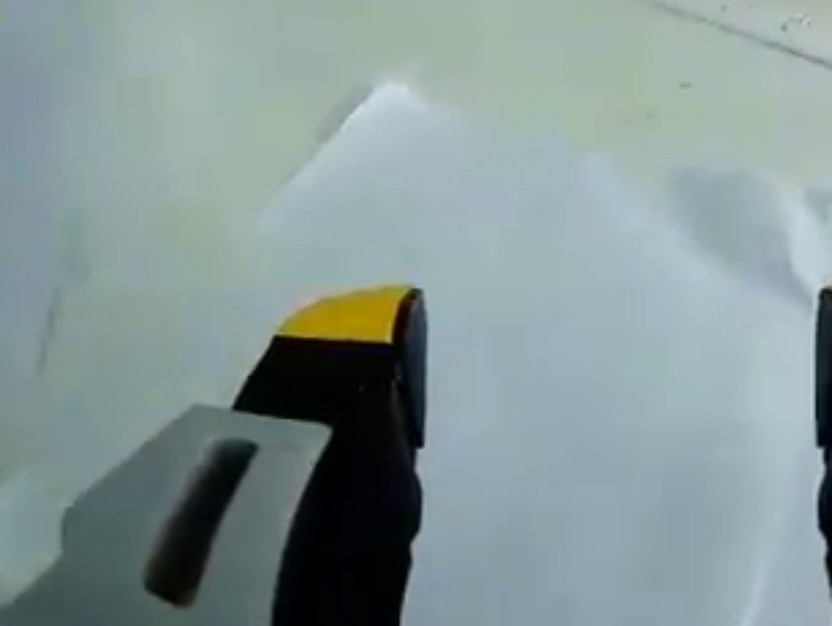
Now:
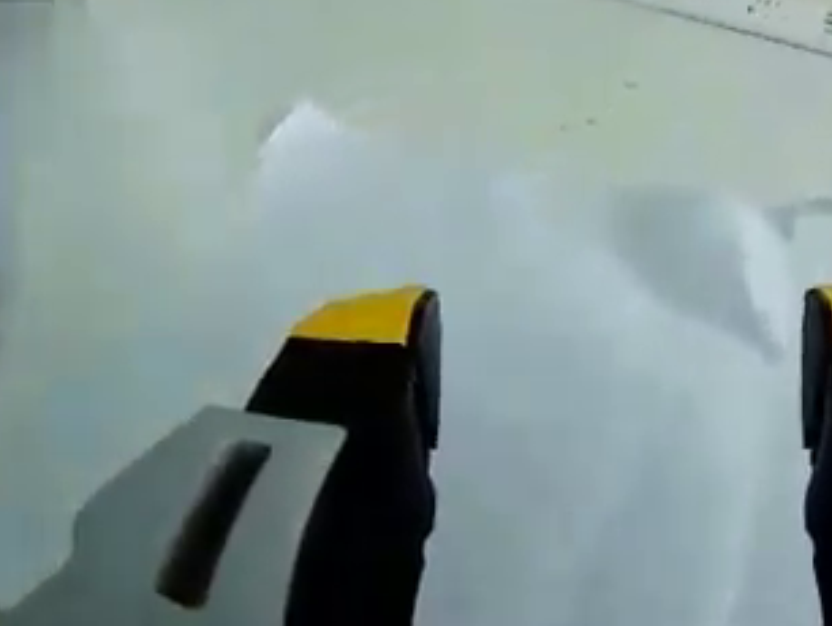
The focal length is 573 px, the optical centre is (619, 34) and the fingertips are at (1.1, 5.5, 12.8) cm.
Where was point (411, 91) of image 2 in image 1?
[486, 79]
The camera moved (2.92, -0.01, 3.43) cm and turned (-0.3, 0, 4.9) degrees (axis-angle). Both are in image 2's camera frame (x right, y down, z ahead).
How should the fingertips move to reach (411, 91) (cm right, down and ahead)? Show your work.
In image 1: (486, 79)
Lens distortion: too large to triangulate
Estimated depth: about 25.2 cm
Right of the camera: about -9.6 cm
Down from the camera: about 2.6 cm
From the fingertips = (right, down, depth) - fingertips = (-9.6, 2.6, 25.2) - (1.1, 5.5, 12.8) = (-10.7, -2.9, 12.4) cm
Between the fingers? no
